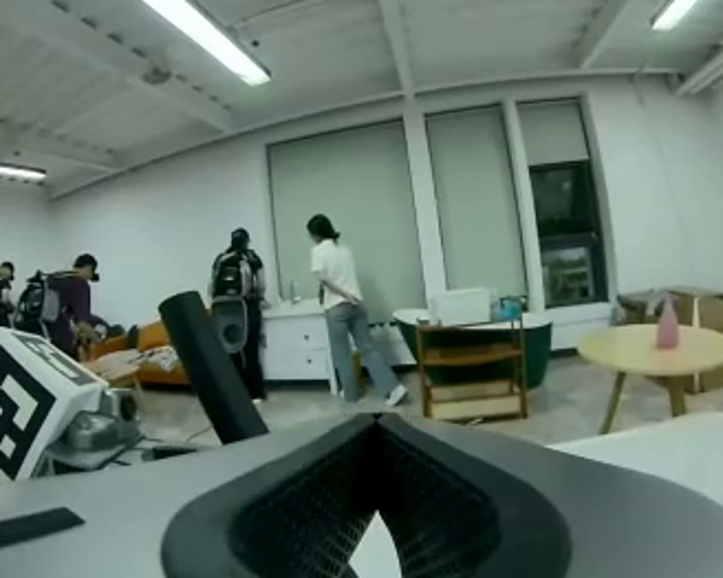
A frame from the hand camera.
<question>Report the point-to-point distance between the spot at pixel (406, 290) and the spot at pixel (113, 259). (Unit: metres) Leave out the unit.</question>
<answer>3.83</answer>
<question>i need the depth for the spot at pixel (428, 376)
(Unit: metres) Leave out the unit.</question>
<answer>2.38</answer>
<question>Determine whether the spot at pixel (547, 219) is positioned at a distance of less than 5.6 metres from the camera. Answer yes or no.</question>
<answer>Yes.</answer>
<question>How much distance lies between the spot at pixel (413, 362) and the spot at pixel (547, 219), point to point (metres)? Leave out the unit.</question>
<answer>1.90</answer>
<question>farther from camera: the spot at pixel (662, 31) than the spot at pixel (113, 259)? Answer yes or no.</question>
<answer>No.</answer>
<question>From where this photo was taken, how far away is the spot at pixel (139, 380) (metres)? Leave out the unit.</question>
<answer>3.21</answer>
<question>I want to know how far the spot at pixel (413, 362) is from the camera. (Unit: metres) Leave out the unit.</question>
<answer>3.04</answer>
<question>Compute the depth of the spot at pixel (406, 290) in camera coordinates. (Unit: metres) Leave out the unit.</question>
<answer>3.19</answer>
